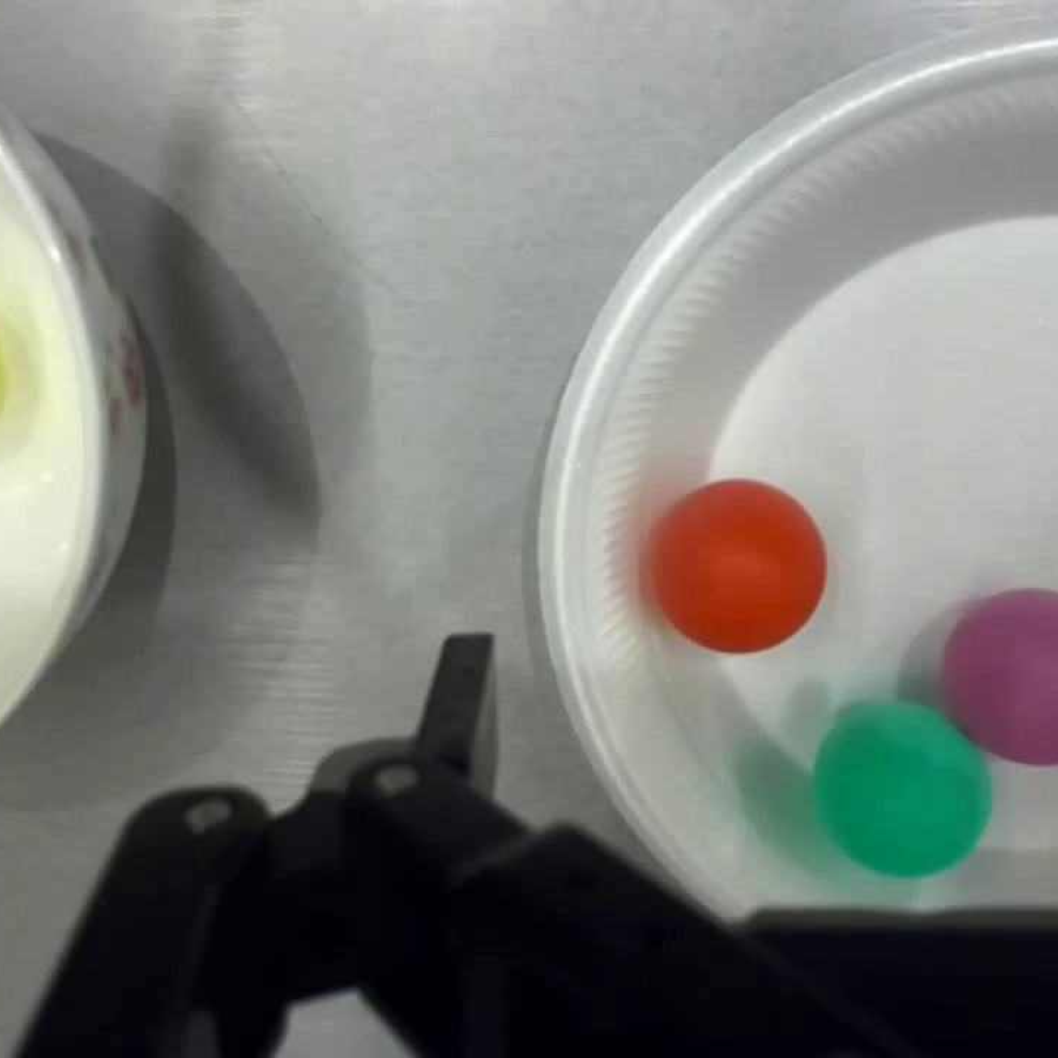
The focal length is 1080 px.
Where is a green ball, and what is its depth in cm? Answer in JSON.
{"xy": [902, 791], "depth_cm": 23.3}
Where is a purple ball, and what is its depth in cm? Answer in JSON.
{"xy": [1017, 676], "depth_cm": 22.9}
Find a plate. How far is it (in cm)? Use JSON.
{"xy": [1052, 337], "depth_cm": 24.9}
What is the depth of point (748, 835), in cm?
27.2
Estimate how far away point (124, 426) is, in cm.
21.8
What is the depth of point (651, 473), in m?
0.26
